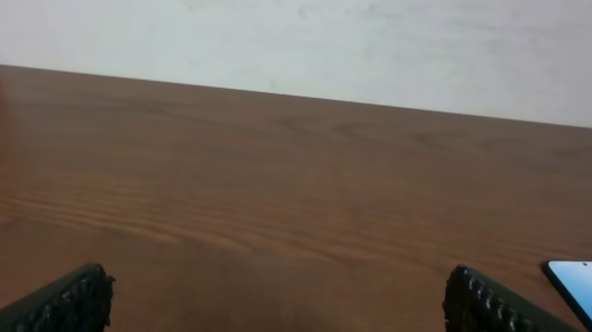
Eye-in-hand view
Is it the spot at 501,86 or the spot at 204,171 that's closer to the camera?
A. the spot at 501,86
B. the spot at 204,171
B. the spot at 204,171

Quick one: depth of the spot at 228,168?
A. 22.1 cm
B. 42.8 cm
B. 42.8 cm

Give me the direct distance from the wall located at 313,18 to the spot at 204,171.
A. 139.2 cm
B. 64.4 cm
C. 13.8 cm
D. 29.8 cm
D. 29.8 cm

For the spot at 449,205 and the spot at 490,165, which is farther from the camera?
A. the spot at 490,165
B. the spot at 449,205
A. the spot at 490,165

Could you tell me how far apart the spot at 158,165 and the spot at 501,86 really are?
A. 122.7 cm
B. 35.1 cm
C. 80.9 cm
D. 53.3 cm
D. 53.3 cm

